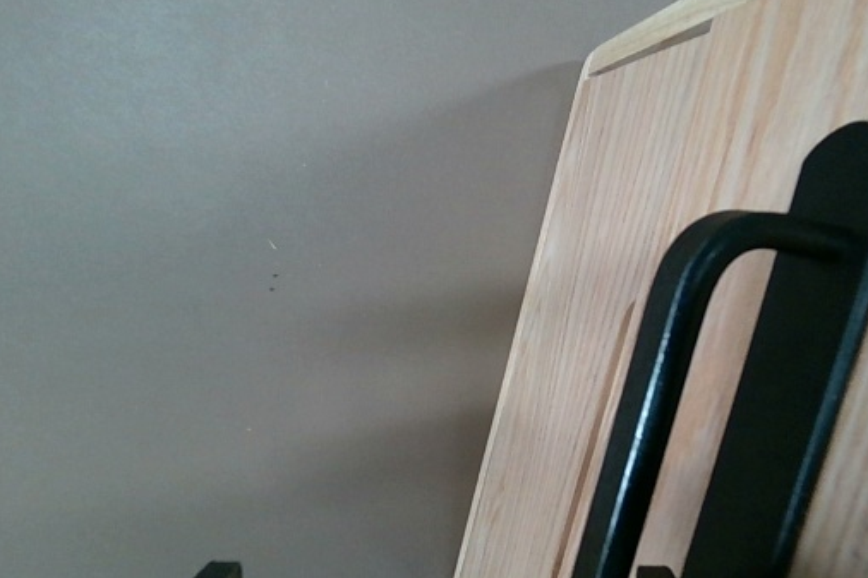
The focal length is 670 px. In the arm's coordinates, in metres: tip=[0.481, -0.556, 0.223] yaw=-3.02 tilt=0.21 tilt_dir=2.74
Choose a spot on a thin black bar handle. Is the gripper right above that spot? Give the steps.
Thin black bar handle: at (693, 263)
Where the gripper would land: (388, 318)
Gap right in the picture ≈ 0.043 m
Gap up in the picture ≈ 0.073 m
Picture right, in the arm's axes = (cos(yaw), sin(yaw)) = (cos(-3.02), sin(-3.02)) = (-0.993, -0.121)
Picture up, in the arm's axes = (-sin(yaw), cos(yaw)) = (0.121, -0.993)
Move = gap right * picture right + gap up * picture up = 0.043 * (-0.993, -0.121) + 0.073 * (0.121, -0.993) = (-0.034, -0.078) m
Goal = tip + move = (0.481, -0.556) + (-0.034, -0.078) = (0.447, -0.634) m
Distance to move = sqrt((-0.034)^2 + (-0.078)^2) = 0.085 m
Lined up (within 0.02 m)? 0.085 >= 0.02, so no
